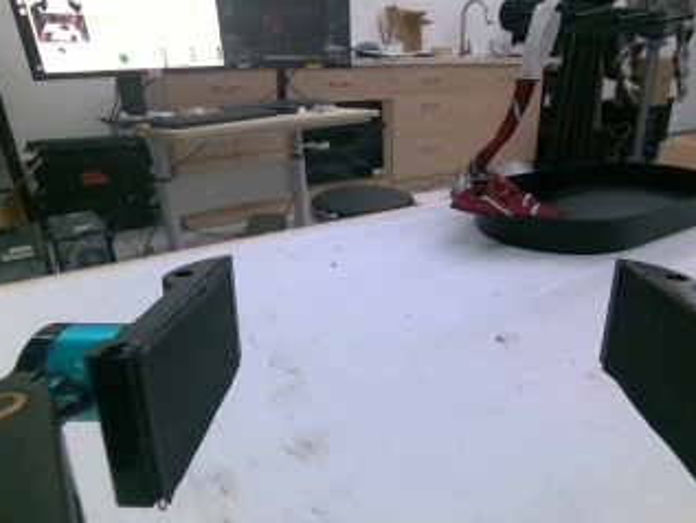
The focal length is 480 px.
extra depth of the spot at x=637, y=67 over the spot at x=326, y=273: 9.7 feet.
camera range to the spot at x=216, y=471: 0.6 feet.
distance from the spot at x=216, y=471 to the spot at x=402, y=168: 9.8 feet.
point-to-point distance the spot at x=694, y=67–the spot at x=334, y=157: 11.3 feet.
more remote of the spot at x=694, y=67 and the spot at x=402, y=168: The spot at x=694, y=67.
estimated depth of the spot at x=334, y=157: 9.4 feet.
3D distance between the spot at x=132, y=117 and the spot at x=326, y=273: 4.9 feet.
